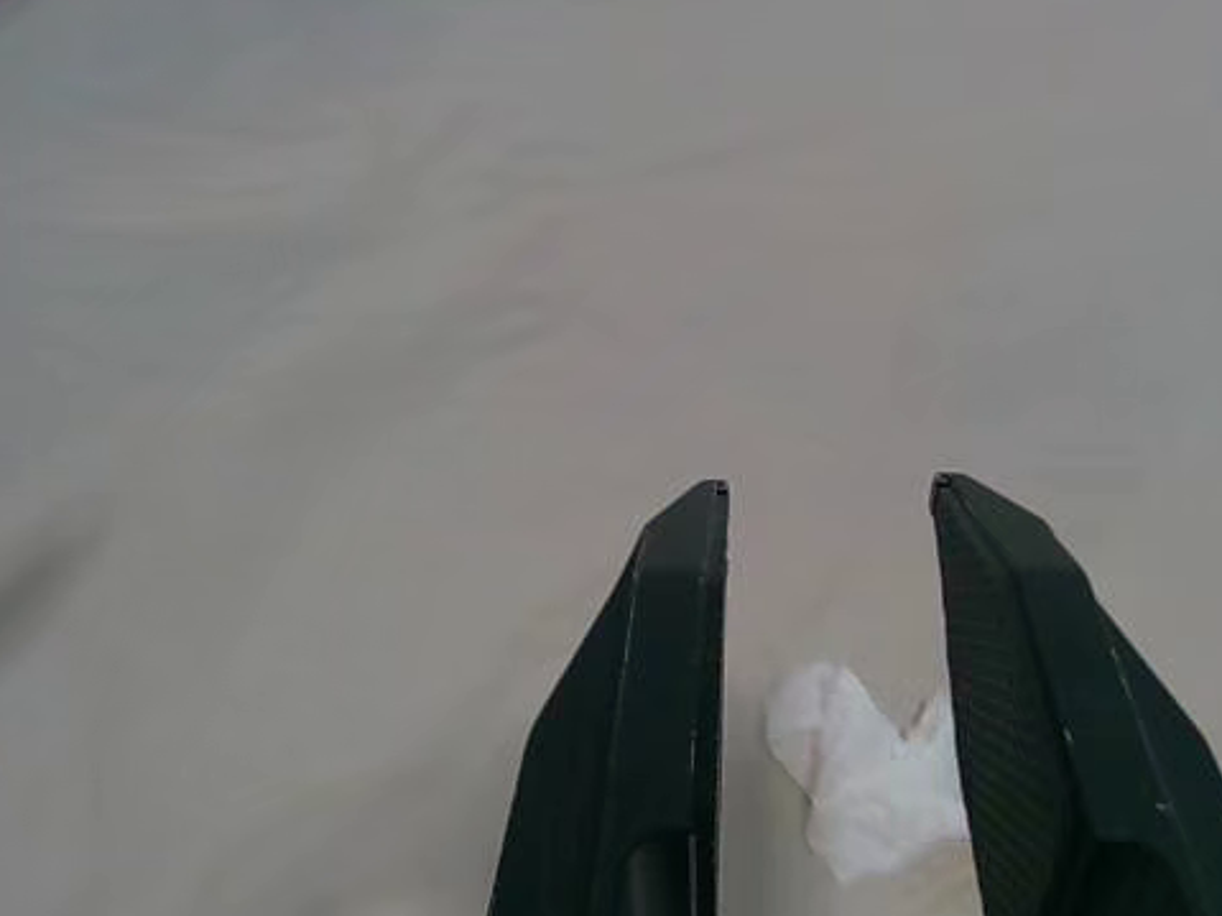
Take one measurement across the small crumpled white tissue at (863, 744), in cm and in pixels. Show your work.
Physical size ≈ 5.4 cm
Edge pixels: (845, 666), (893, 873)
Size in pixels = √((893 − 845)² + (873 − 666)²) = 212 px
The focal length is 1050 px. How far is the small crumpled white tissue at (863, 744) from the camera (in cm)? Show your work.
Depth = focal length × physical size / size in pixels = 1050 × 5.4 / 212 = 26.7 cm
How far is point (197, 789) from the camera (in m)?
0.288
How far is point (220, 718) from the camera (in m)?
0.301
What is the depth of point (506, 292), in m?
0.416
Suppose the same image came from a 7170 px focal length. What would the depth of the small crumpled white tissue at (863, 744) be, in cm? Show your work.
Depth = focal length × physical size / size in pixels = 7170 × 5.4 / 212 = 182.6 cm
